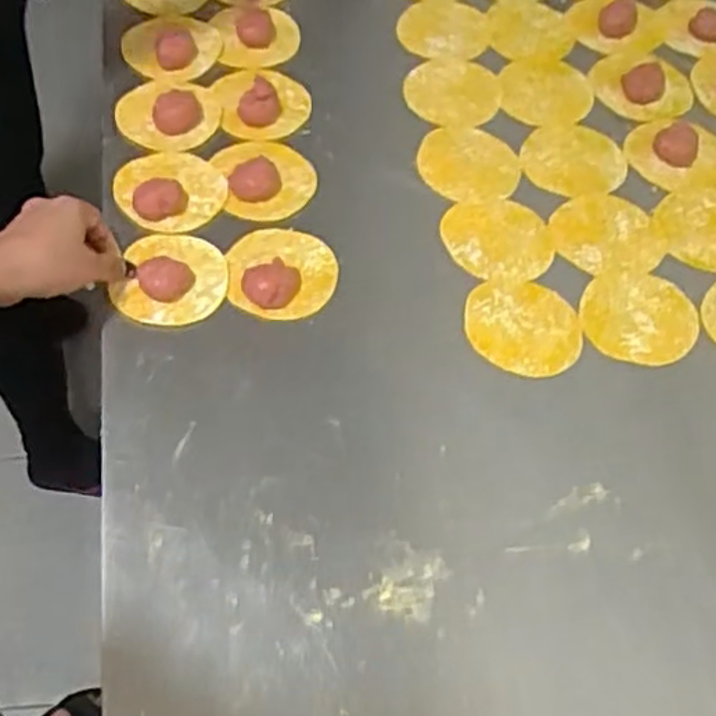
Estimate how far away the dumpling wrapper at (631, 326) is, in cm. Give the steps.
Endpoints: (580, 320), (699, 320)
Actual size: about 8.7 cm
Apparent size = 699 - 580 = 119 px
Focal length: about 880 px
Depth = focal length * actual size / apparent size = 880 * 8.7 / 119 = 64.3 cm
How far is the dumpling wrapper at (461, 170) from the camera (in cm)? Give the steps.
Endpoints: (415, 165), (519, 165)
Actual size: about 8.5 cm
Apparent size = 519 - 415 = 104 px
Depth = focal length * actual size / apparent size = 880 * 8.5 / 104 = 71.9 cm
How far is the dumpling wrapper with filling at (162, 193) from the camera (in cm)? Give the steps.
Endpoints: (111, 193), (227, 193)
Actual size: about 8.9 cm
Apparent size = 227 - 111 = 116 px
Depth = focal length * actual size / apparent size = 880 * 8.9 / 116 = 67.5 cm
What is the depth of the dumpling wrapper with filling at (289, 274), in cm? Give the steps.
Endpoints: (228, 274), (339, 274)
Actual size: about 8.1 cm
Apparent size = 339 - 228 = 111 px
Depth = focal length * actual size / apparent size = 880 * 8.1 / 111 = 64.2 cm
